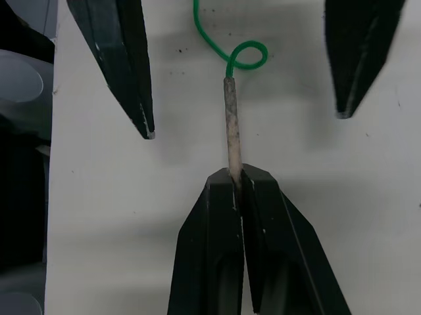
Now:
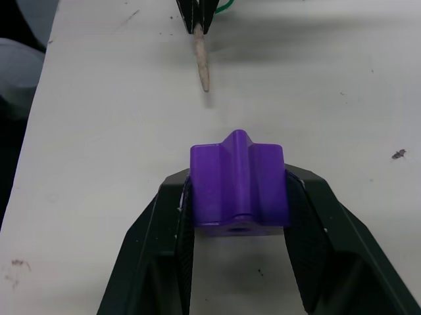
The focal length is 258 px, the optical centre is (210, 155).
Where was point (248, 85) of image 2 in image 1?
[272, 132]
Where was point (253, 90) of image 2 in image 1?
[277, 138]
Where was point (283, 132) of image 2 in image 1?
[311, 186]
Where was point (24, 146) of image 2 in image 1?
[51, 217]
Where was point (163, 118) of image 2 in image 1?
[187, 178]
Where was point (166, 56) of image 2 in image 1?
[181, 102]
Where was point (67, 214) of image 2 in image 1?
[107, 290]
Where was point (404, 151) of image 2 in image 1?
out of view
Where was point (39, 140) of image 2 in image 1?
[64, 210]
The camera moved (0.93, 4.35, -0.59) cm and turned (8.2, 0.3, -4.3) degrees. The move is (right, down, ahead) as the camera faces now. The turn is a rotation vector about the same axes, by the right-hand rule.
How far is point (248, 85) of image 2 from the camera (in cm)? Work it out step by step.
Same point in image 1: (272, 132)
Lens distortion: small
Without the rotation = (272, 132) rotated by (-8.2, -0.3, 4.3) degrees = (271, 174)
Parallax in y = 174 - 85 = 89 px
Pixels from centre = 174 - 155 = 19 px
Depth = (focal length · move down - pixels from centre · move ahead) / parallax = (258 · 4.35 - 19 · (-0.59)) / 89 = (1122.3 - (-11.21)) / 89 = 1133.51 / 89 = 12.7 cm
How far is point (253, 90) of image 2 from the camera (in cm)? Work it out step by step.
Same point in image 1: (277, 138)
Lens distortion: small
Without the rotation = (277, 138) rotated by (-8.2, -0.3, 4.3) degrees = (275, 180)
Parallax in y = 180 - 90 = 90 px
Pixels from centre = 180 - 155 = 25 px
Depth = (focal length · move down - pixels from centre · move ahead) / parallax = (258 · 4.35 - 25 · (-0.59)) / 90 = (1122.3 - (-14.75)) / 90 = 1137.05 / 90 = 12.6 cm
